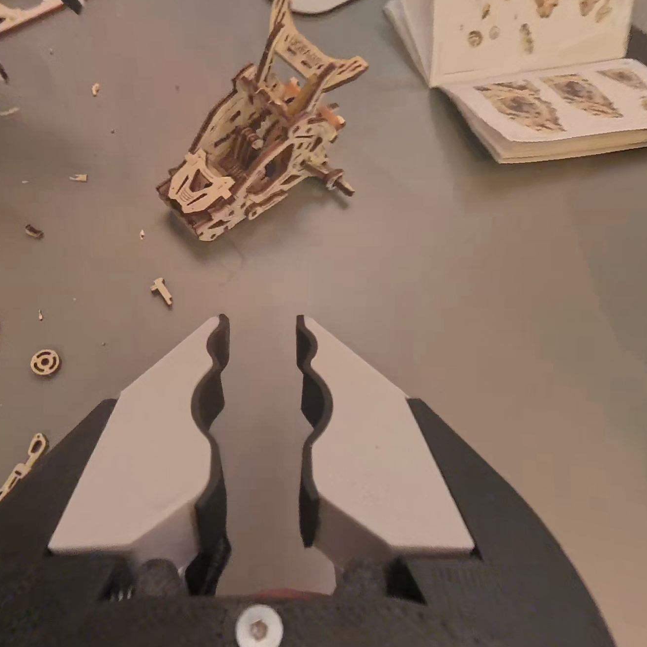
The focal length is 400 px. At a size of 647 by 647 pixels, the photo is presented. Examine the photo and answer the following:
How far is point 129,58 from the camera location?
10.52 inches

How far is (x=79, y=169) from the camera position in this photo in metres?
0.223

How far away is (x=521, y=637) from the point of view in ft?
0.176

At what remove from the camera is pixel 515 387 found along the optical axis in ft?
0.727

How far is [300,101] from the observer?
0.201 meters

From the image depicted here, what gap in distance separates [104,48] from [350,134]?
6.96 inches

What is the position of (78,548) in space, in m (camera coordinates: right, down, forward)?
(-0.038, 0.035, 0.054)

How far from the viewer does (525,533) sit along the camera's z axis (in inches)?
2.69

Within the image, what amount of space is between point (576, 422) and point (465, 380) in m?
0.059

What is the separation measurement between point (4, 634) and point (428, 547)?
6.2 cm

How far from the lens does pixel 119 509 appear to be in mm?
61

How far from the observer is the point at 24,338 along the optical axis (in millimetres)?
175

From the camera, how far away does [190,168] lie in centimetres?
20.6

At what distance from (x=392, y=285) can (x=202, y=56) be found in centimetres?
20.9

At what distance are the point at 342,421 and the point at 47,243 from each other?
0.660 ft

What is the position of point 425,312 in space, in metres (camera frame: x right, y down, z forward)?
(0.054, -0.004, 0.230)

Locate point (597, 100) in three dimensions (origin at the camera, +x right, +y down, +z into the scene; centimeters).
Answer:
(17.6, -14.4, 30.8)

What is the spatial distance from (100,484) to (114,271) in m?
0.164
